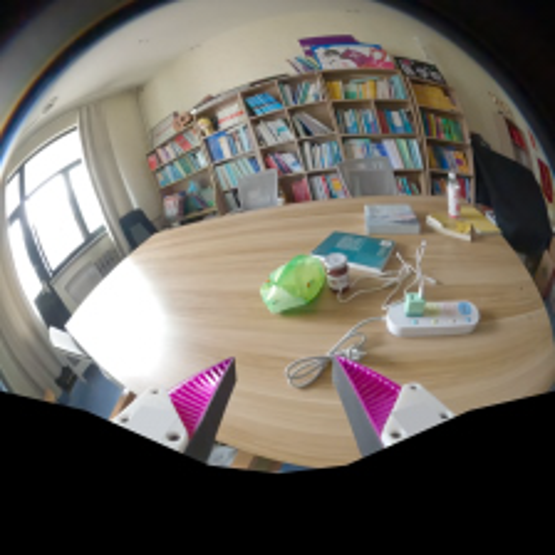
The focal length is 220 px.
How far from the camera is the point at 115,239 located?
5.806 ft

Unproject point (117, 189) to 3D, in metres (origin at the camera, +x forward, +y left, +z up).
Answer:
(1.877, 1.916, 1.047)

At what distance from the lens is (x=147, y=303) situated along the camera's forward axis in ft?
2.499

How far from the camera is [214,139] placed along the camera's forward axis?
1934mm

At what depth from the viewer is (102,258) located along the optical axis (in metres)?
1.748

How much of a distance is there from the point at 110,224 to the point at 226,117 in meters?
1.649

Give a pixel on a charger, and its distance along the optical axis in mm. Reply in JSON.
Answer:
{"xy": [417, 301], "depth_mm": 355}

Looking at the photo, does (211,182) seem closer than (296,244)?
No

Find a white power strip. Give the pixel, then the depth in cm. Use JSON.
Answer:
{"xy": [432, 315], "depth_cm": 35.5}

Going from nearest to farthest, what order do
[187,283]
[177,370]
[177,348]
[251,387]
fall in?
[251,387], [177,370], [177,348], [187,283]

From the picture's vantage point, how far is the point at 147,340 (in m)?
0.577

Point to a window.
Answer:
(50, 211)

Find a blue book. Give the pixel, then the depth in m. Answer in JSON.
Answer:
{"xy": [360, 251], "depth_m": 0.627}

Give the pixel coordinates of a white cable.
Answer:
(340, 348)

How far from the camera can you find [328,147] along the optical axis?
66.17 inches

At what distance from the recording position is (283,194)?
212.6 cm

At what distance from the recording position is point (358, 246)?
0.653 meters

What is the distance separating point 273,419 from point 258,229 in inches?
34.04

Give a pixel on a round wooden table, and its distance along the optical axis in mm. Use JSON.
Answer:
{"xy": [187, 298], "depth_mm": 712}

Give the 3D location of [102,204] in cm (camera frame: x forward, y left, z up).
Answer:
(156.2, 180.6, 75.0)

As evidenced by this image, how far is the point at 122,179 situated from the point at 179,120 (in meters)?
1.007

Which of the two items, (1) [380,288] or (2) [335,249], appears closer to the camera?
(1) [380,288]

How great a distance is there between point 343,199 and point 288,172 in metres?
1.070
